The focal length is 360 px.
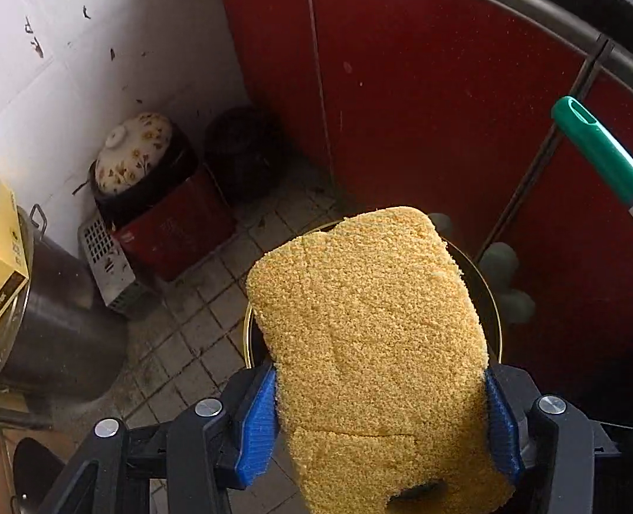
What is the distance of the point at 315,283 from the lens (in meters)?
0.107

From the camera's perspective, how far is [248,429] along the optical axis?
77 millimetres

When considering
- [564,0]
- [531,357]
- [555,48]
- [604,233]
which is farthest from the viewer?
[531,357]

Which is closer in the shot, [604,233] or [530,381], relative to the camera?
[530,381]

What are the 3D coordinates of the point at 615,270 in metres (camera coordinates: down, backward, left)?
(0.017, -0.292, -0.316)

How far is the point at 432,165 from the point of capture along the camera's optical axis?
0.479 m

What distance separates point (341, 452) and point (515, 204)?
39.3 cm

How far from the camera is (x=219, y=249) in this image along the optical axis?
96.3cm

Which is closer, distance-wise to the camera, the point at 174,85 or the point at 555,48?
the point at 555,48

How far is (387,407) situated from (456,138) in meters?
0.392

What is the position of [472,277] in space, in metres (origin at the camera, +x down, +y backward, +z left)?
(0.021, -0.336, -0.153)

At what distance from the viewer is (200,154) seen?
94.6 centimetres

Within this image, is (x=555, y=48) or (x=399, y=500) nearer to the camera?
(x=399, y=500)

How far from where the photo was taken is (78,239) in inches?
36.12

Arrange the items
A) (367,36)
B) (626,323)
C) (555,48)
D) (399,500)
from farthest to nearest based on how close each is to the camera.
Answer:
1. (367,36)
2. (626,323)
3. (555,48)
4. (399,500)

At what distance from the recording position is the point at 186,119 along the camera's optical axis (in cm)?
90.8

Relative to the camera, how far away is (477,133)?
36.2 cm

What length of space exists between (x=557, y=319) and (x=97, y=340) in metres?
0.958

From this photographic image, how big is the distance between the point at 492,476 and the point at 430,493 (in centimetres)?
1.8

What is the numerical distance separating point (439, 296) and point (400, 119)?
1.417 feet

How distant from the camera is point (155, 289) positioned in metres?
0.893

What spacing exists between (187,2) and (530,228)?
835mm

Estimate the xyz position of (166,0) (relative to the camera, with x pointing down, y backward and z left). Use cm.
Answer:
(-55.7, -61.1, 36.6)
